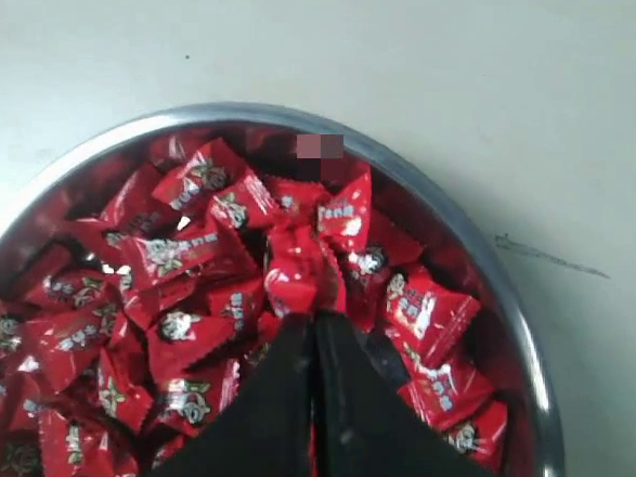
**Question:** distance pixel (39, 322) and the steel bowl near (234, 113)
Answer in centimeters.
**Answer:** Roughly 11.3 centimeters in a straight line.

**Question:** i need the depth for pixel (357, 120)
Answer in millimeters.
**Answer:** It's about 230 millimeters away.

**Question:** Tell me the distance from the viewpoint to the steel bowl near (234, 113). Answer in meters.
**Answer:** Its depth is about 0.200 meters.

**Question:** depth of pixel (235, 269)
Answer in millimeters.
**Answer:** It's about 210 millimeters away.

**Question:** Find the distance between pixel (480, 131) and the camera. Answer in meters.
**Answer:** That's 0.219 meters.

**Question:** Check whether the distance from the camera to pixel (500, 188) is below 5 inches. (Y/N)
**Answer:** N

